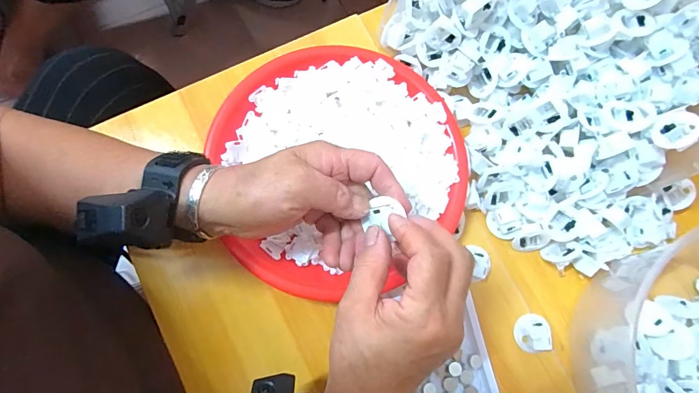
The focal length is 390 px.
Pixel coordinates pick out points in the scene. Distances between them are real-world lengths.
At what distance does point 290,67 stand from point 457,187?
191mm

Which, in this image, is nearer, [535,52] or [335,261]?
[335,261]

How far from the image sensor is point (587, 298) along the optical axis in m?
0.357

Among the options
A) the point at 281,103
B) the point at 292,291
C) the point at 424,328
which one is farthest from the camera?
the point at 281,103

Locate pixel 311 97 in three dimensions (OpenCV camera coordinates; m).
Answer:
(-0.037, -0.094, 0.368)

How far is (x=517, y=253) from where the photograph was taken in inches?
14.63

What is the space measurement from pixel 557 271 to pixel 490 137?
139 millimetres

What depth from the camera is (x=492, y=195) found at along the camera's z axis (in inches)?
14.40

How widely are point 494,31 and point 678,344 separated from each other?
0.319 m

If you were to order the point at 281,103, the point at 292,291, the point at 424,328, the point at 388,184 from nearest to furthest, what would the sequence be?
the point at 424,328 < the point at 388,184 < the point at 292,291 < the point at 281,103

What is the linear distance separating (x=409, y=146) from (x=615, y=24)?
208mm

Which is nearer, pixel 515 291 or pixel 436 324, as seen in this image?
pixel 436 324

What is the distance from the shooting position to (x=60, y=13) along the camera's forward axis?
658 millimetres

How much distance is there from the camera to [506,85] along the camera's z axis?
1.217 feet

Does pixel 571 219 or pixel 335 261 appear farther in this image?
pixel 571 219

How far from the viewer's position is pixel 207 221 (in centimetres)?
26.5

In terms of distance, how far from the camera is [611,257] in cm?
35.8

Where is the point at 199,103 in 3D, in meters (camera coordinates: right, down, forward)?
(-0.150, -0.092, 0.380)

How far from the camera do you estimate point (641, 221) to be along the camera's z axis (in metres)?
0.369

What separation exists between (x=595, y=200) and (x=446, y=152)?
0.461 feet

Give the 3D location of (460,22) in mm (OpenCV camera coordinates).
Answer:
(100, -158, 352)

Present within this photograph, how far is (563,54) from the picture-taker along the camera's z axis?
36.5 cm

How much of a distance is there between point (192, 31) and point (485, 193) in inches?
32.60
